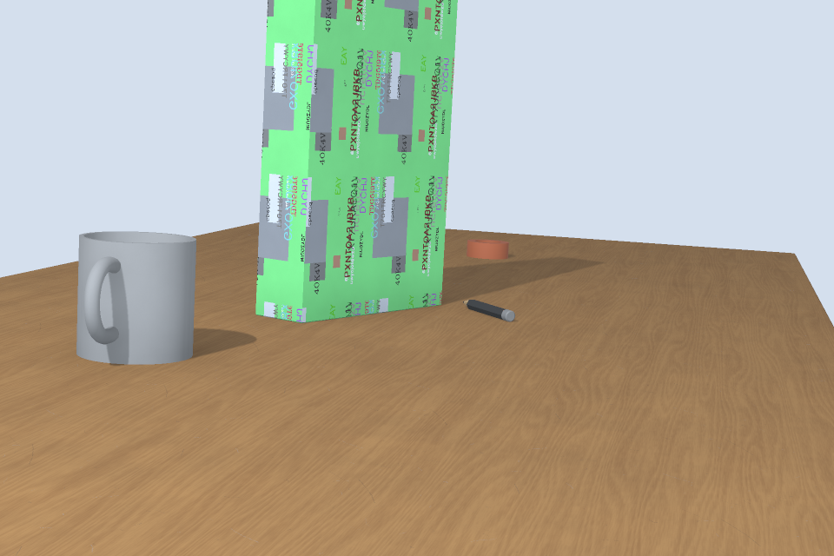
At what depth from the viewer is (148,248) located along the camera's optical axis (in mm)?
923

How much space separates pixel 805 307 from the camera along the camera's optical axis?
1.408 metres

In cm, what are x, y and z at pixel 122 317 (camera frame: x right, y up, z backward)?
(-19.3, -2.6, -92.5)

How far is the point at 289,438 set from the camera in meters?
0.750

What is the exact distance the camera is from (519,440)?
0.771 metres

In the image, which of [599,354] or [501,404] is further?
[599,354]

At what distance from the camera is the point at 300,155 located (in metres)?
1.127

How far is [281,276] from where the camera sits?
1148mm

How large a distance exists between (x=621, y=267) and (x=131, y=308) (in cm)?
88.2

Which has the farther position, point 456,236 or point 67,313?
point 456,236

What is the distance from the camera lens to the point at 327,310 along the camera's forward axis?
3.809ft

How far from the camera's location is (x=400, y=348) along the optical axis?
3.424 ft

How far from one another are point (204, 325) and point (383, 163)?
0.700 feet

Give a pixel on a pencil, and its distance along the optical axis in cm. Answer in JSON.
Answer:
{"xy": [490, 310], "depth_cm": 122.6}

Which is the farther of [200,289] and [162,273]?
[200,289]

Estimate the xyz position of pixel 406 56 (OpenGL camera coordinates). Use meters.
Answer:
(-0.009, 0.190, -1.203)

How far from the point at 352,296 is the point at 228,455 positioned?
484mm

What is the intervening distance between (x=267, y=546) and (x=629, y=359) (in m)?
0.533
